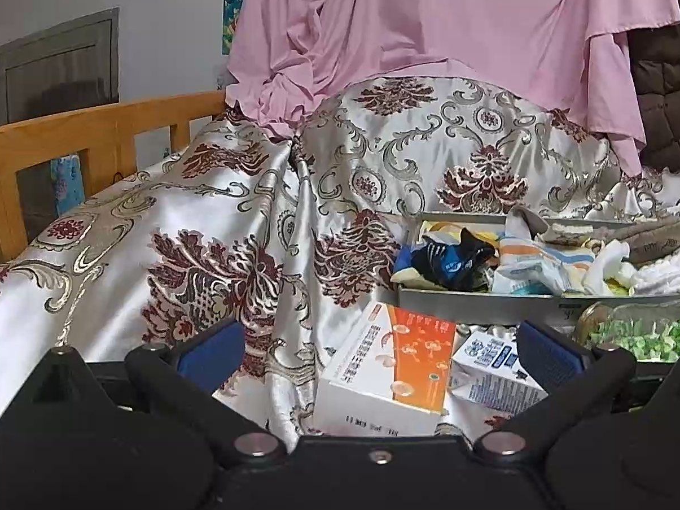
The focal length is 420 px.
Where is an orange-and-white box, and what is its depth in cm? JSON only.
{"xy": [383, 383], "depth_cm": 24.6}
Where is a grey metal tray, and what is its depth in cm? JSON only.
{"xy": [493, 309], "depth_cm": 39.1}
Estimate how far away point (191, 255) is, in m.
0.331
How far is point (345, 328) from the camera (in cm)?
37.9
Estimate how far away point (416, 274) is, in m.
0.397
